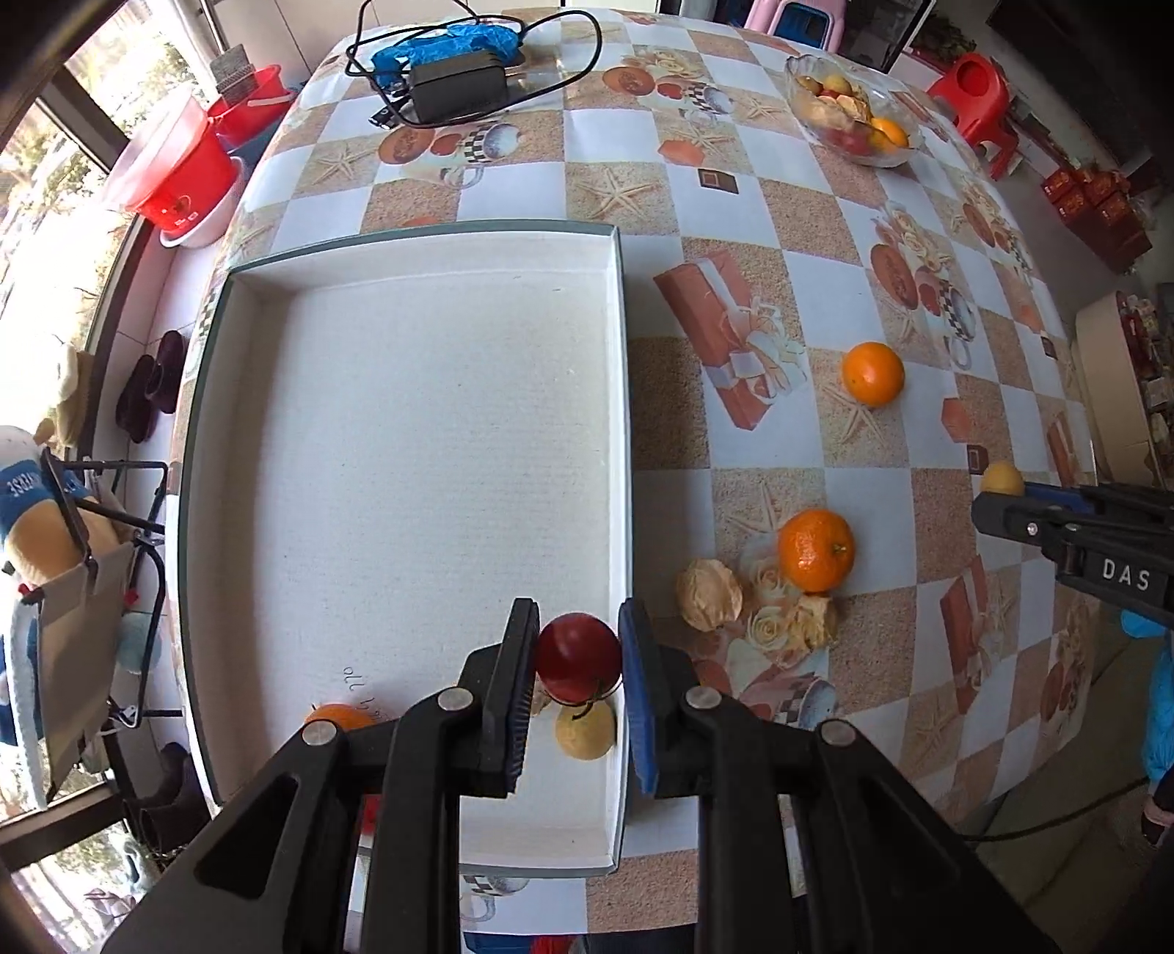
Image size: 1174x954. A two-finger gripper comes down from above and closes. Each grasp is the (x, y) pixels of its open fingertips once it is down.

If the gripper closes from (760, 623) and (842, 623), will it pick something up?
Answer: Yes

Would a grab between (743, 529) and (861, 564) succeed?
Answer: Yes

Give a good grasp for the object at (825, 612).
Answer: [[787, 667], [828, 498]]

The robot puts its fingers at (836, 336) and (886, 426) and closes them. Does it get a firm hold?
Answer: Yes

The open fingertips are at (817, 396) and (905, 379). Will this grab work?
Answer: Yes

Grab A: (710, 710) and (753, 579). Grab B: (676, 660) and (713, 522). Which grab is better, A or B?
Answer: B

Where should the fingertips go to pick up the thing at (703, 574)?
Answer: [[685, 651], [718, 536]]

